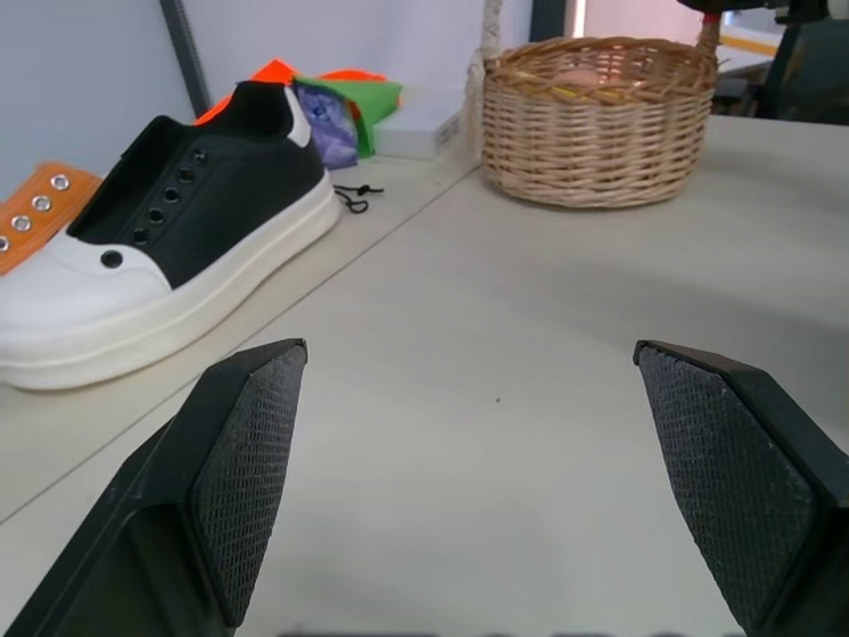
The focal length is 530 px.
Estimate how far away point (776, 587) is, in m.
0.064
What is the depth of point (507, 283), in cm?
35.7
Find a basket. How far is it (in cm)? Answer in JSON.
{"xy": [617, 142], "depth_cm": 40.7}
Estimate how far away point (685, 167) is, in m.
0.436
